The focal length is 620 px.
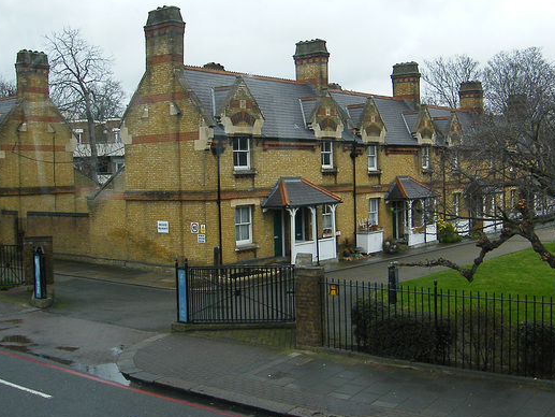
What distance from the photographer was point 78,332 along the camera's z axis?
15.6 m

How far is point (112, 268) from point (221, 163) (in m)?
6.87

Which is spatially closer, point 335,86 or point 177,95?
point 177,95

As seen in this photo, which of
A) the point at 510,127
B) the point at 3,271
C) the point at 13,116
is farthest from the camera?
the point at 13,116

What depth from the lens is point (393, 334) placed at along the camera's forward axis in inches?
455

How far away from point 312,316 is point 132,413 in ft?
13.9

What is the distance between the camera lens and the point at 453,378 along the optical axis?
10347 millimetres

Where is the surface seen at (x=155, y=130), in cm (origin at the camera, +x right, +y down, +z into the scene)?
(-478, -306, 2472)

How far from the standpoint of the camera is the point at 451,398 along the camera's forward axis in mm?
9462

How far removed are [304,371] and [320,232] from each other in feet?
52.8

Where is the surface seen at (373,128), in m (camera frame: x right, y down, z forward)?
(4.75, -3.97, 30.33)

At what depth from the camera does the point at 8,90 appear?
6057cm

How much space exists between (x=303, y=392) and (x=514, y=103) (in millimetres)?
14629

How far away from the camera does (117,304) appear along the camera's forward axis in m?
19.0

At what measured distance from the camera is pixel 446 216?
13.8 metres

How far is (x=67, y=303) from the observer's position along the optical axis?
19.2 metres

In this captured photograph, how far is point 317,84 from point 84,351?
20.1 metres

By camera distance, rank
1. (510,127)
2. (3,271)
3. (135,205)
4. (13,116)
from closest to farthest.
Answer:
(510,127), (3,271), (135,205), (13,116)

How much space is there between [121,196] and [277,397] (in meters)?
17.7

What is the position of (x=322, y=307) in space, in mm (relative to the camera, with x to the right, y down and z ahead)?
(935, 2044, 12698)

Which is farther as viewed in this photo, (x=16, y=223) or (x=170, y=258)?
(x=16, y=223)

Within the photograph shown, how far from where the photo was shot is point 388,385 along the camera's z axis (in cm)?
1031

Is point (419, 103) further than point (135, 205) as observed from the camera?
Yes
